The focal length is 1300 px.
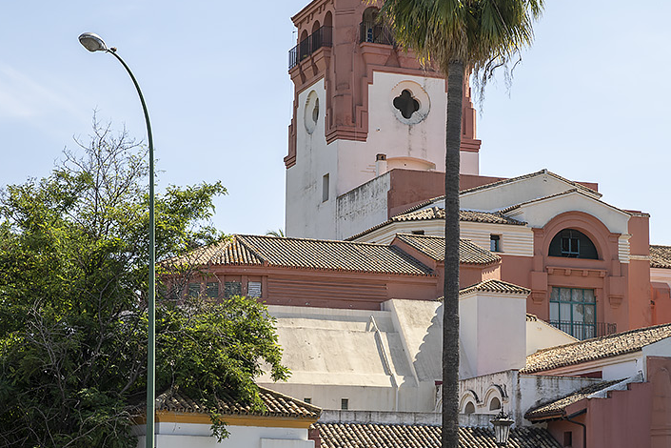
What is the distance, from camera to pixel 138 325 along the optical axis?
29.0 meters

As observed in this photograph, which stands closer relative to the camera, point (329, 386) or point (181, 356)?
point (181, 356)

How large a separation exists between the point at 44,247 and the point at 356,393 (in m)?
18.5

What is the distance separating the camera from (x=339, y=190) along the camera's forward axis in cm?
6486

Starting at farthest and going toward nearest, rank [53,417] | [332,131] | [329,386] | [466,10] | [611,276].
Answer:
[332,131]
[611,276]
[329,386]
[466,10]
[53,417]

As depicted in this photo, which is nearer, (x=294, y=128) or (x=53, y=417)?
(x=53, y=417)

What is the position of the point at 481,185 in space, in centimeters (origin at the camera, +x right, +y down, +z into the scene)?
(637, -170, 5681)

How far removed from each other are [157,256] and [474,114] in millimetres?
41312

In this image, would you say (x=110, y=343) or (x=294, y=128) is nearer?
(x=110, y=343)

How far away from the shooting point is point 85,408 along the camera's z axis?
93.2ft

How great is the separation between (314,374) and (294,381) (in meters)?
0.97

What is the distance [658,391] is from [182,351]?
19275mm

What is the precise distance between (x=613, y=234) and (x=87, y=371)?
3183 centimetres

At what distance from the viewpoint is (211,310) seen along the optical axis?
96.8ft

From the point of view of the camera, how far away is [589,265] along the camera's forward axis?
54.5 metres

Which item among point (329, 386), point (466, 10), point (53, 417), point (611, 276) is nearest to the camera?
point (53, 417)

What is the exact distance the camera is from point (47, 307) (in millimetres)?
28455

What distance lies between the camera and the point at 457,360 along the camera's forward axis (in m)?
34.4

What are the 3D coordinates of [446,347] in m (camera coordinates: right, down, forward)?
(2.96, 3.27, 34.41)

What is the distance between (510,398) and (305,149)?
28593 mm

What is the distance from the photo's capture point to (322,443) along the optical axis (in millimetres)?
38243

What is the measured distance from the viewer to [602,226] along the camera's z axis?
55029mm

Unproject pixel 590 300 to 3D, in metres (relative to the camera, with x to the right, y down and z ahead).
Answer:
(10.85, 3.24, 54.69)
